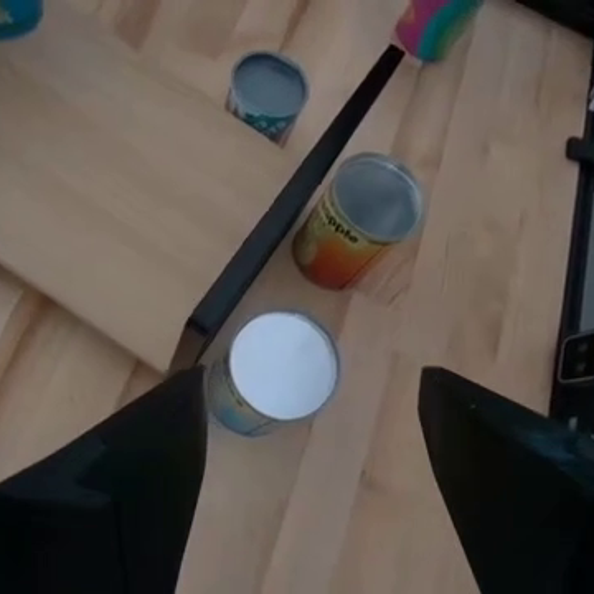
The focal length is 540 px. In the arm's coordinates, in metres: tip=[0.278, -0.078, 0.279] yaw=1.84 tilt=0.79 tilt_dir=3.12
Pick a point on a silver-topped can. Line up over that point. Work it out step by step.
Silver-topped can: pixel (271, 381)
Going straight down, the gripper lands at: (174, 487)
Offset right in the picture ≈ 0.042 m
Offset up in the picture ≈ 0.053 m
Picture right, in the arm's axes = (cos(yaw), sin(yaw)) = (cos(1.84), sin(1.84)) = (-0.266, 0.964)
Picture up, in the arm's axes = (-sin(yaw), cos(yaw)) = (-0.964, -0.266)
Move = offset right * picture right + offset up * picture up = 0.042 * (-0.266, 0.964) + 0.053 * (-0.964, -0.266) = (-0.062, 0.026) m
Target = tip + move = (0.278, -0.078) + (-0.062, 0.026) = (0.216, -0.052) m
Length of the move = sqrt((-0.062)^2 + 0.026^2) = 0.067 m
Already lined up (within 0.02 m)? 0.067 >= 0.02, so no
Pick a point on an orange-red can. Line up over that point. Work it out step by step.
Orange-red can: pixel (365, 215)
Going straight down, the gripper lands at: (174, 487)
Offset right in the picture ≈ 0.104 m
Offset up in the picture ≈ 0.169 m
Picture right, in the arm's axes = (cos(yaw), sin(yaw)) = (cos(1.84), sin(1.84)) = (-0.266, 0.964)
Picture up, in the arm's axes = (-sin(yaw), cos(yaw)) = (-0.964, -0.266)
Move = offset right * picture right + offset up * picture up = 0.104 * (-0.266, 0.964) + 0.169 * (-0.964, -0.266) = (-0.191, 0.055) m
Target = tip + move = (0.278, -0.078) + (-0.191, 0.055) = (0.087, -0.023) m
Length of the move = sqrt((-0.191)^2 + 0.055^2) = 0.199 m
Already lined up (within 0.02 m)? 0.199 >= 0.02, so no
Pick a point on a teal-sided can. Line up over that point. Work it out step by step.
Teal-sided can: pixel (271, 88)
Going straight down, the gripper lands at: (174, 487)
Offset right in the picture ≈ 0.048 m
Offset up in the picture ≈ 0.303 m
Picture right, in the arm's axes = (cos(yaw), sin(yaw)) = (cos(1.84), sin(1.84)) = (-0.266, 0.964)
Picture up, in the arm's axes = (-sin(yaw), cos(yaw)) = (-0.964, -0.266)
Move = offset right * picture right + offset up * picture up = 0.048 * (-0.266, 0.964) + 0.303 * (-0.964, -0.266) = (-0.305, -0.034) m
Target = tip + move = (0.278, -0.078) + (-0.305, -0.034) = (-0.027, -0.112) m
Length of the move = sqrt((-0.305)^2 + (-0.034)^2) = 0.307 m
Already lined up (within 0.02 m)? 0.307 >= 0.02, so no
